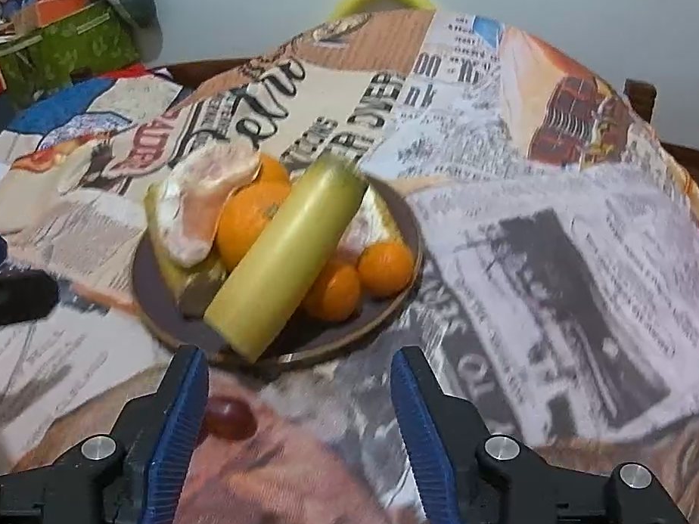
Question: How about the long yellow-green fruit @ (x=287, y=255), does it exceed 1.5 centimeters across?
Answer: yes

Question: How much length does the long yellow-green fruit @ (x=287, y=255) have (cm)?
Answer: 11.0 centimeters

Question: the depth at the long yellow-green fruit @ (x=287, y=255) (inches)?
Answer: 8.9 inches

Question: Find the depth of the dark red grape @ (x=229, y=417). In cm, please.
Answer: 20.9 centimeters

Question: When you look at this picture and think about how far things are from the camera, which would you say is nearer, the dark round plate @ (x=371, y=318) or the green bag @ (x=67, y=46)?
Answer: the dark round plate

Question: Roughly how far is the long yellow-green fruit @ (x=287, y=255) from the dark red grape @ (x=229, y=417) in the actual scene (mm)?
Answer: 83 millimeters

